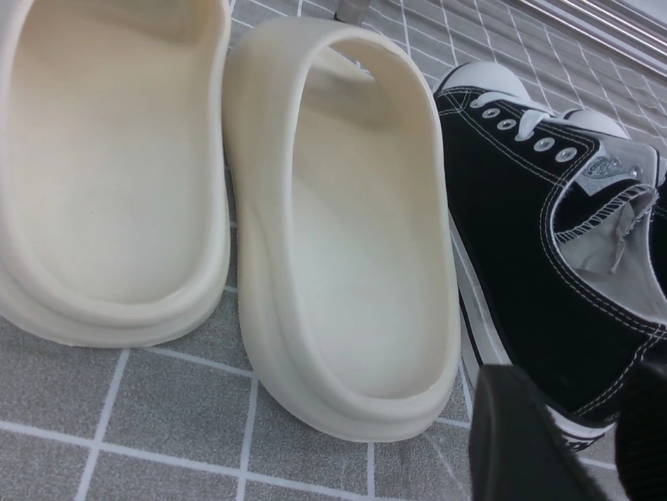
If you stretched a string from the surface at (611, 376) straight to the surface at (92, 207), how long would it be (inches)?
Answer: ~8.1 in
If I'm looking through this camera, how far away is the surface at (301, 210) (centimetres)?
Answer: ~28.5 cm
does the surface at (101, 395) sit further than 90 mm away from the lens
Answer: yes
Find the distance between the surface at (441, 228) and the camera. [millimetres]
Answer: ~287 mm
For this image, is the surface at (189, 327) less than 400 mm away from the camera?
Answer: yes
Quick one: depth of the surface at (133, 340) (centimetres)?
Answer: ~21.3 cm
